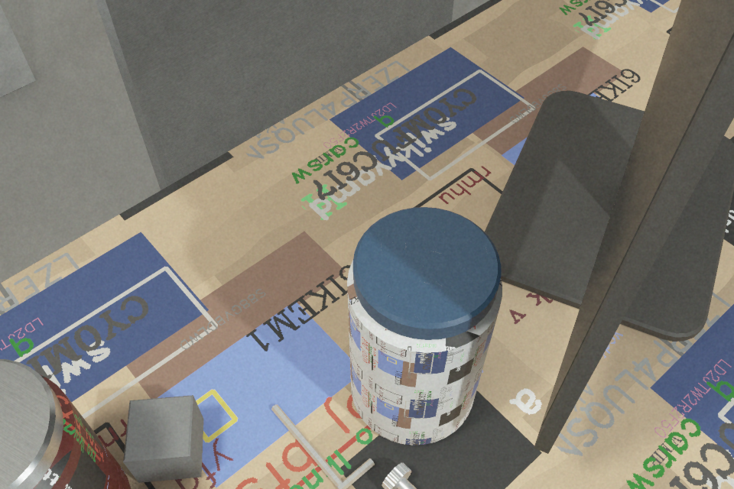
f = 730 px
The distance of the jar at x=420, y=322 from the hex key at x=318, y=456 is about 157mm.
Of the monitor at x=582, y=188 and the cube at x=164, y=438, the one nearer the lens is the cube.
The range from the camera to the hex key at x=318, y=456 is 466mm.
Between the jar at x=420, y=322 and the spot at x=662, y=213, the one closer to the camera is the spot at x=662, y=213.
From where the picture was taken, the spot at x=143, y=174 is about 1718mm away.
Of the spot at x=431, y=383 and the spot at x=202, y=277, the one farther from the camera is the spot at x=202, y=277.
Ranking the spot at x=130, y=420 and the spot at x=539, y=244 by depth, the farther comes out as the spot at x=539, y=244.
